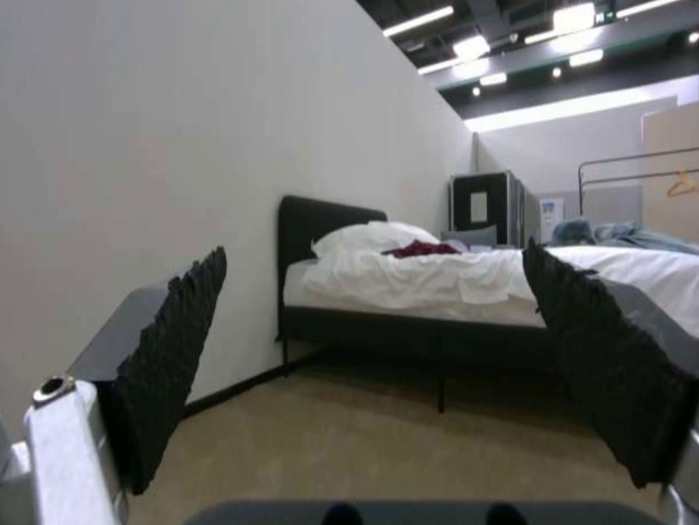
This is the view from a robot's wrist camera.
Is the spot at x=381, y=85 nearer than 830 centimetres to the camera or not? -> yes
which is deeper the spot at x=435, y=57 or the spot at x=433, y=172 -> the spot at x=435, y=57
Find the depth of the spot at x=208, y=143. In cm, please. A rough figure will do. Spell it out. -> one hundred eighty centimetres
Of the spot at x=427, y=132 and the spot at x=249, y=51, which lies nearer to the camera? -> the spot at x=249, y=51
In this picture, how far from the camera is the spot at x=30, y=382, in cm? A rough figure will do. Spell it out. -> one hundred twenty-two centimetres
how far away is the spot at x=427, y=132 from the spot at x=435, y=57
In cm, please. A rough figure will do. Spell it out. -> four hundred three centimetres
